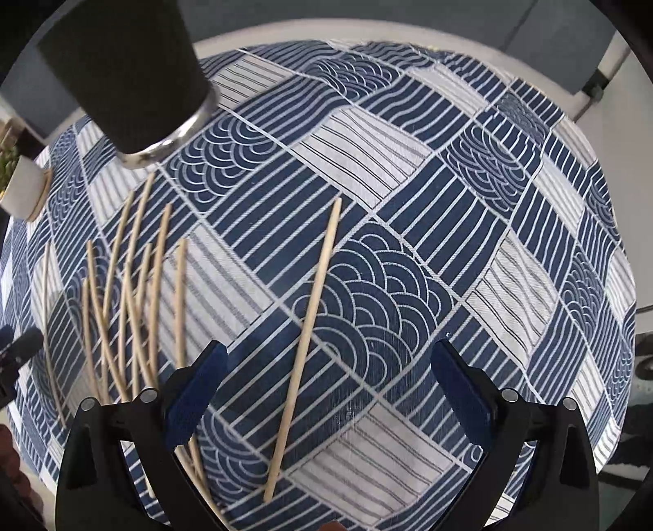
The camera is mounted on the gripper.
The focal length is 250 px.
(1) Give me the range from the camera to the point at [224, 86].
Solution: Depth: 18.4 cm.
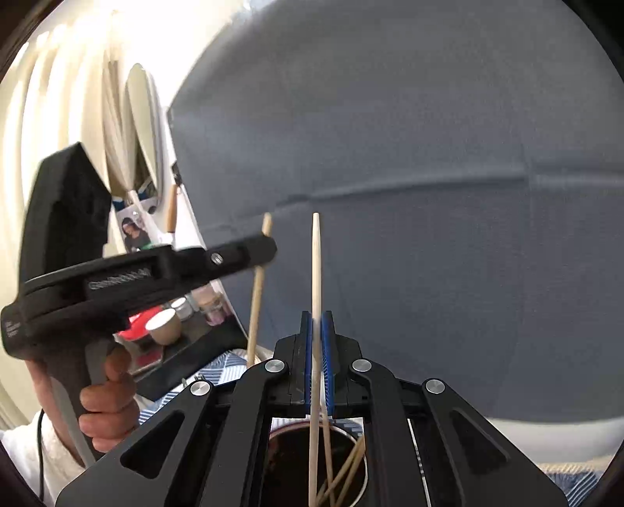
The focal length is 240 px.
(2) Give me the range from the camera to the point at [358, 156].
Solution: Depth: 19.6 cm.
